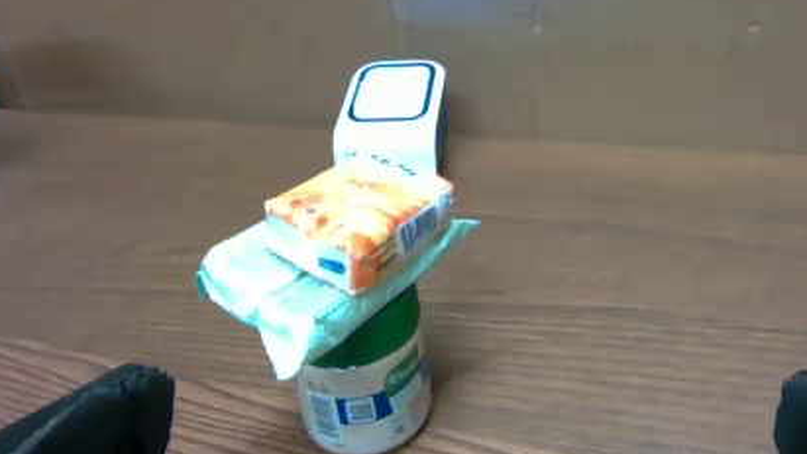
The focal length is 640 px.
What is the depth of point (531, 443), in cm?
31.3
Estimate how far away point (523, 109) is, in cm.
65.0
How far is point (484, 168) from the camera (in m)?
0.60
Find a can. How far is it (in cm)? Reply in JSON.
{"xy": [366, 382], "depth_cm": 29.0}
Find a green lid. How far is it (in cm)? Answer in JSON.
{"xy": [387, 329], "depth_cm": 28.9}
